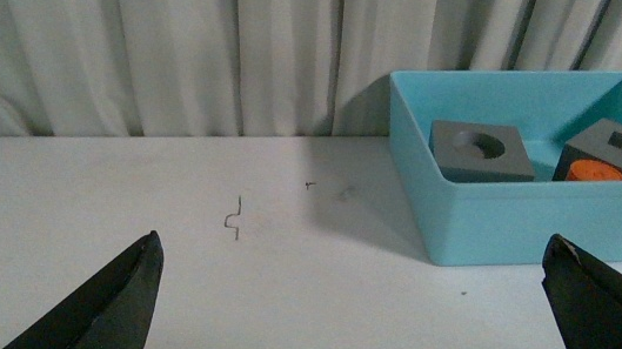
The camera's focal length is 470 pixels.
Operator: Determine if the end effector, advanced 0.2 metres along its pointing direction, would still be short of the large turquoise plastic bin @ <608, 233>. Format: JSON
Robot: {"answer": true}
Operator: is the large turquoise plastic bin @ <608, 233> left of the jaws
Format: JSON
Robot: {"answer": false}
